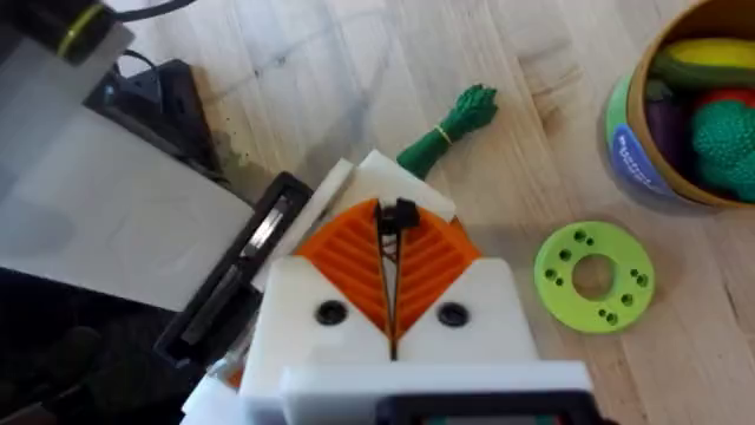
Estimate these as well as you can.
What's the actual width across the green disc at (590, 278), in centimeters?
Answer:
8.9 centimeters
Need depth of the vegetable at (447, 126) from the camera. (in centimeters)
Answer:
35.9 centimeters
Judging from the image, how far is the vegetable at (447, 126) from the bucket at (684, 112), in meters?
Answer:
0.167 meters
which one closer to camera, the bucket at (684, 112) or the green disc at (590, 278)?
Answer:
The bucket
